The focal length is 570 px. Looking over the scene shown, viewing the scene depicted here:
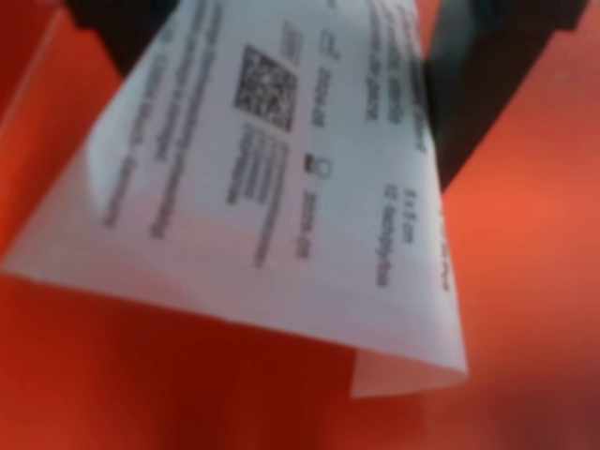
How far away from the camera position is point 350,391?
9.0cm

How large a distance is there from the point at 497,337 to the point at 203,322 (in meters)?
0.049

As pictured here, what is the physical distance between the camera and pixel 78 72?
128mm

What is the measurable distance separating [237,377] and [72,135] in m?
0.062

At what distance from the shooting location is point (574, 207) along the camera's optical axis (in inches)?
4.28

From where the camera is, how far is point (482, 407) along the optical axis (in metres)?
0.089

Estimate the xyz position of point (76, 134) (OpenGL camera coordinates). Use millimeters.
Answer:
(-46, 17, -119)

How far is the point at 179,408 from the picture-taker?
0.293 ft

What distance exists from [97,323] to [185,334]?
1.5 cm

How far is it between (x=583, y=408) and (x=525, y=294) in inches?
0.78

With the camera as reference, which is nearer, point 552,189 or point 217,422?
point 217,422

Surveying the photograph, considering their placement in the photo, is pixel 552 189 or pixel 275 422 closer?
pixel 275 422

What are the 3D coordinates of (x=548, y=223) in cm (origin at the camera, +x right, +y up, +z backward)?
(4.6, -0.1, -10.7)

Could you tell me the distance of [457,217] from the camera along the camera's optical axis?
0.108m

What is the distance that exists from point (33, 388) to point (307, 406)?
43mm

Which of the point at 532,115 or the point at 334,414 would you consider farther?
the point at 532,115

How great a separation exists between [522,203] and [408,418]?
0.155 ft

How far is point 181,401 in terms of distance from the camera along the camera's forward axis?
0.090m

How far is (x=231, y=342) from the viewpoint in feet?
0.312

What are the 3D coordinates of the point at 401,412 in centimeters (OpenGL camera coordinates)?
(1.6, -3.0, -8.9)

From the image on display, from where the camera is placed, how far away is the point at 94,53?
0.132 m
